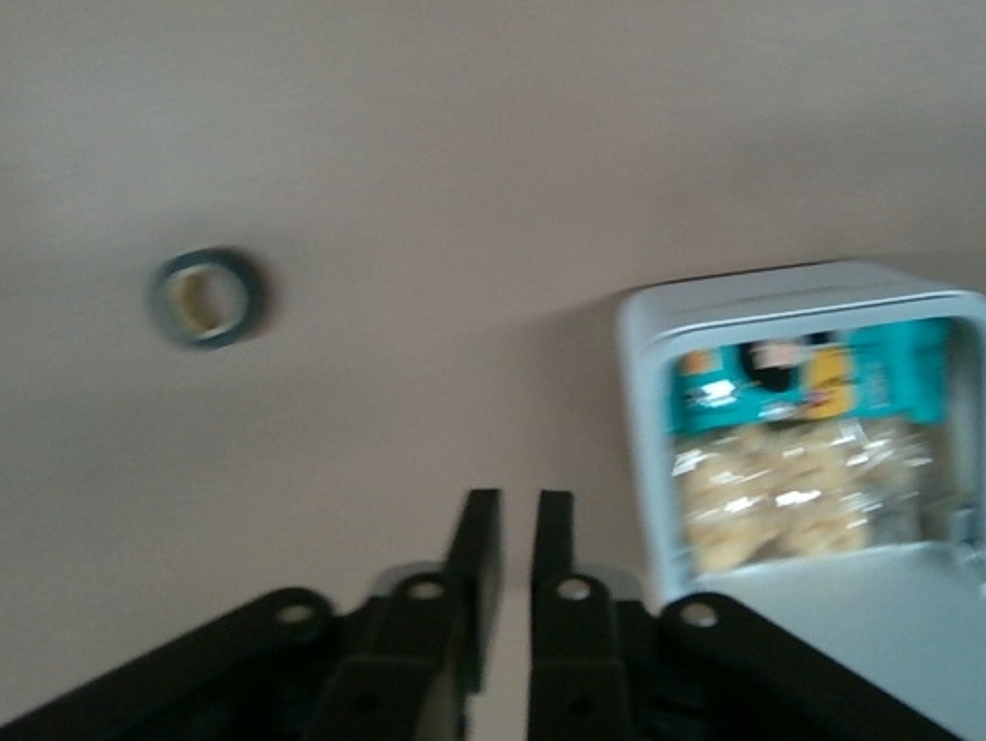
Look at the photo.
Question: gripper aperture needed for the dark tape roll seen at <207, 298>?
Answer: approximately 2.7in

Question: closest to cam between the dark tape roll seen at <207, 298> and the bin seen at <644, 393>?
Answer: the bin

